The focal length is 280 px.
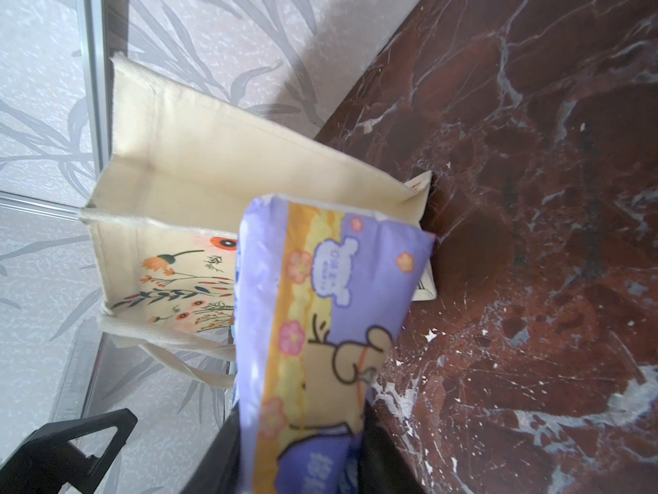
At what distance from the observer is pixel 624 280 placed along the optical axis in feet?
0.639

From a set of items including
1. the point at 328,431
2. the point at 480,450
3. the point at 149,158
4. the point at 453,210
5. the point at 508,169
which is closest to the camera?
the point at 328,431

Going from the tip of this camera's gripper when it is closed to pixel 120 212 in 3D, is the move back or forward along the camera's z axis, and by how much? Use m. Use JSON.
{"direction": "forward", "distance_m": 0.070}

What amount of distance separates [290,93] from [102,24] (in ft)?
0.969

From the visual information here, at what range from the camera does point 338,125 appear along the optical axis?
504mm

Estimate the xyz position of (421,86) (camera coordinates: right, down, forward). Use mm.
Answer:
(112, -186, 360)

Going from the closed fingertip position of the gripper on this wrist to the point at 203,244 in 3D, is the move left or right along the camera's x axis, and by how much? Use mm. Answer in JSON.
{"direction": "left", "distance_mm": 90}

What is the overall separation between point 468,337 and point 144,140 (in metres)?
0.296

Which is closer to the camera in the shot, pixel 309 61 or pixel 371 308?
pixel 371 308

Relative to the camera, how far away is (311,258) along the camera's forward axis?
0.222 feet

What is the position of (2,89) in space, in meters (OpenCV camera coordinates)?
(-0.594, -0.267, 0.441)

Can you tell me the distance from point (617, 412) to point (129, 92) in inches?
13.39

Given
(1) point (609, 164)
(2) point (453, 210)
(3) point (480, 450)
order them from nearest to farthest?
1. (1) point (609, 164)
2. (3) point (480, 450)
3. (2) point (453, 210)

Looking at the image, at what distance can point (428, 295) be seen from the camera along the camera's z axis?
297 millimetres

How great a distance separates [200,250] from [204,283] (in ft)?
0.181

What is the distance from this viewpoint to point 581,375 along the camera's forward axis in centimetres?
20.2

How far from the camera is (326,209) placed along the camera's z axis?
0.068 m

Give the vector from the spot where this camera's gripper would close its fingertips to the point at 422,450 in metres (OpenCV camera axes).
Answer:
(0.098, 0.131, 0.182)

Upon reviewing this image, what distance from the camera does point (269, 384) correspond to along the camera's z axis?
66 mm

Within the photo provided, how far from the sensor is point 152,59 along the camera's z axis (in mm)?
439

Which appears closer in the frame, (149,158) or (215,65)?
(149,158)

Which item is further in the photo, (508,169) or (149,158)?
(508,169)

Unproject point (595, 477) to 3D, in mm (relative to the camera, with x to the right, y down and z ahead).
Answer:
(161, 132, 188)

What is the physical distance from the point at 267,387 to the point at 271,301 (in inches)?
0.76

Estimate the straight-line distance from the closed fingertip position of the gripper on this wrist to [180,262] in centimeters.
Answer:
17.7

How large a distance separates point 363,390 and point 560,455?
21.5 centimetres

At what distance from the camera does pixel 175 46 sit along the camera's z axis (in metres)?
0.428
